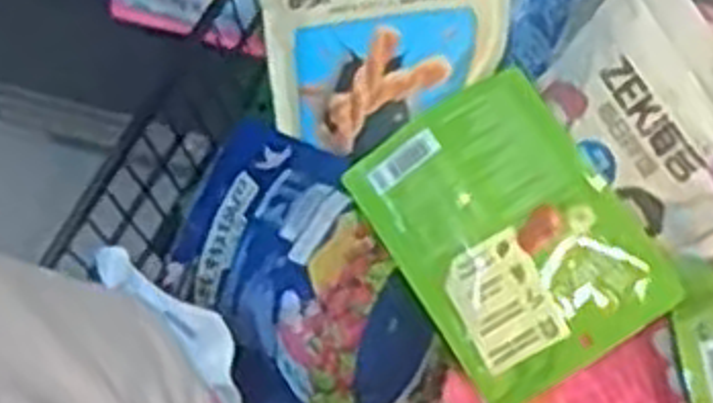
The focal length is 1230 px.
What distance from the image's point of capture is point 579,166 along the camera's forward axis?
0.718 m

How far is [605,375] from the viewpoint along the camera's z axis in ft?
2.248

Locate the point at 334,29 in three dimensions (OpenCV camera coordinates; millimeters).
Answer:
(-16, -121, 866)

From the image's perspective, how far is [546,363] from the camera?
68.9 centimetres

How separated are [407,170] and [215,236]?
0.207 metres

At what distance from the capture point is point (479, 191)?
2.347 ft

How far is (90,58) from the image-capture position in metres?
1.732

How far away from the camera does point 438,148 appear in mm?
721

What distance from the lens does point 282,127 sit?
0.904 meters

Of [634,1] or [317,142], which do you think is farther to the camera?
[317,142]

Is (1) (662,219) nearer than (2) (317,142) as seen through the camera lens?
Yes

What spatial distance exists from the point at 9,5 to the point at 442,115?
1.189 m

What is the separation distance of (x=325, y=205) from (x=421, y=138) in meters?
0.101

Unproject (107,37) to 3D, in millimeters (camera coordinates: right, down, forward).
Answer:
(-342, -225, 1710)

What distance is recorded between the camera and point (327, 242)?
0.770 metres

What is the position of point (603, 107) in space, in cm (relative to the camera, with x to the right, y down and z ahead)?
(14.4, -5.5, 71.0)

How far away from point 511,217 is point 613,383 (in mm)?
111

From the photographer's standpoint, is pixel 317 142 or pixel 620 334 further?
pixel 317 142

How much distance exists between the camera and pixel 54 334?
32.9cm

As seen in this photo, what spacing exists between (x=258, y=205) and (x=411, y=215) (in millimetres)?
166

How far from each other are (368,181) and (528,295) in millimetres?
116
